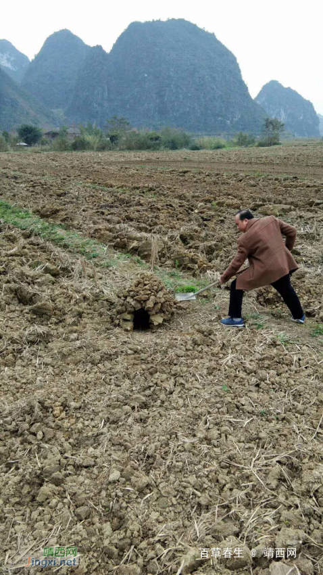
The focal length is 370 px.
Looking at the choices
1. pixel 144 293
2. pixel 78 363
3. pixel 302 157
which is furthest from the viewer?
pixel 302 157

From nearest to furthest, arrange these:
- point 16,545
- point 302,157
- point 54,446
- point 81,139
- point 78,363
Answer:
point 16,545 < point 54,446 < point 78,363 < point 302,157 < point 81,139

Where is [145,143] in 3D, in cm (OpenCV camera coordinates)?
(-116, -1049, 2716)

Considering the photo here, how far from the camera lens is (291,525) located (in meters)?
1.83

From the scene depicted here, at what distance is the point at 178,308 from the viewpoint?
397cm

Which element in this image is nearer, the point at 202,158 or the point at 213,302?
the point at 213,302

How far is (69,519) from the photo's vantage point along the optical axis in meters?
1.90

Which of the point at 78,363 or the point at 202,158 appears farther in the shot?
the point at 202,158

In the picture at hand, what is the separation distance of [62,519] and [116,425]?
0.67 m

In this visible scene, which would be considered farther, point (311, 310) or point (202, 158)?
point (202, 158)

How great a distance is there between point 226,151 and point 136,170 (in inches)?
428

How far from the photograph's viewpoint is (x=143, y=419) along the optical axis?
253cm

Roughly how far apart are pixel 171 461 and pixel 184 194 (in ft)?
22.7

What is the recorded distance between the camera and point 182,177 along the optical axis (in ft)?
36.0

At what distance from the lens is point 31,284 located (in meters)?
4.21

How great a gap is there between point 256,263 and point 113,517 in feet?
7.67

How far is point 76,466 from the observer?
2.20 meters

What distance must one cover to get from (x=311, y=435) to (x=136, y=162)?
1501 cm

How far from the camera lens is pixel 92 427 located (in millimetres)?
2475

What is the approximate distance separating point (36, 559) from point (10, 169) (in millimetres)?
13345

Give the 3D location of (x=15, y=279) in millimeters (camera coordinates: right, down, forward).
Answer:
(-1641, -88, 4191)

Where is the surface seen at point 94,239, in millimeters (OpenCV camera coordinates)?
(-1026, -735, 5734)

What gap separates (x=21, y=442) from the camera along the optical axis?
2.35 meters
